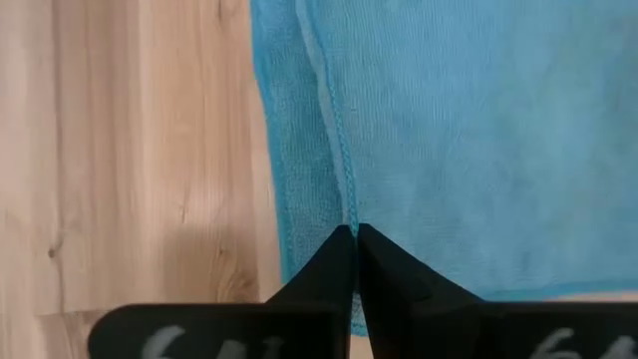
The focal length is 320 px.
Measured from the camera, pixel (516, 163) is 14.3 centimeters away.
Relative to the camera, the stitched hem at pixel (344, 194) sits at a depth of 13.3 centimeters.
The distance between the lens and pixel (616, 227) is 14.6 centimeters.
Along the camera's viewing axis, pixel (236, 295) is 12.9 centimeters out.
